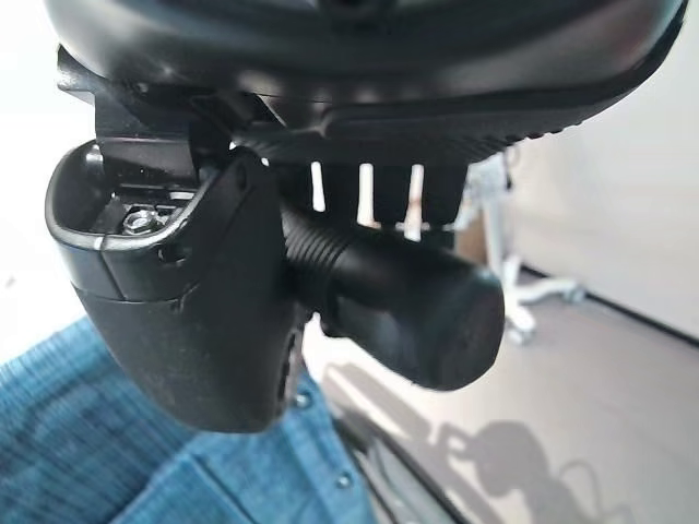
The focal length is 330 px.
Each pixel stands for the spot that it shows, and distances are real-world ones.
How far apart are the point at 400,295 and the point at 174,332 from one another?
4.7 centimetres

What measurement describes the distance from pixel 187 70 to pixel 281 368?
0.209 feet

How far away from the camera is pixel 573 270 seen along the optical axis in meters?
1.020

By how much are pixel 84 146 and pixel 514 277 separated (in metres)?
1.282

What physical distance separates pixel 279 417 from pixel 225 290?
0.140 ft

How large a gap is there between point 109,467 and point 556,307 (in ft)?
3.939

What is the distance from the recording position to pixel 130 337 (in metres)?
0.061

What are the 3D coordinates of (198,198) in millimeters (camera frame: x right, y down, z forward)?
(-26, -13, 57)

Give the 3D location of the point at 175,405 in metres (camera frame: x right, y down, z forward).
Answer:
(-0.038, 0.029, 0.072)

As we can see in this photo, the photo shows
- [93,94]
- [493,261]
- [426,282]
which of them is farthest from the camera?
[493,261]

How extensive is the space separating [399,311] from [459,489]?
0.828 meters

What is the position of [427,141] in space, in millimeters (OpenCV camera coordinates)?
(17, -28, 71)

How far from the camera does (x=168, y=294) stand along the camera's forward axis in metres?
0.056

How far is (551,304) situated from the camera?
3.523 ft

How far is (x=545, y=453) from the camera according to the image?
0.720m

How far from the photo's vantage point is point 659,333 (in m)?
0.862

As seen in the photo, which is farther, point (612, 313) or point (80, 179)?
point (612, 313)

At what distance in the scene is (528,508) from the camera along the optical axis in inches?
25.66

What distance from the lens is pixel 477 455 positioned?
30.00 inches

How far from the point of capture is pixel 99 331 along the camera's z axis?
0.207 ft

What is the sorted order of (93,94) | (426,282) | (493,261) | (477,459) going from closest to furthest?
(93,94) < (426,282) < (477,459) < (493,261)

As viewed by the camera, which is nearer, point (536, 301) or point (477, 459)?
point (477, 459)

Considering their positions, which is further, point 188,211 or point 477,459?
point 477,459
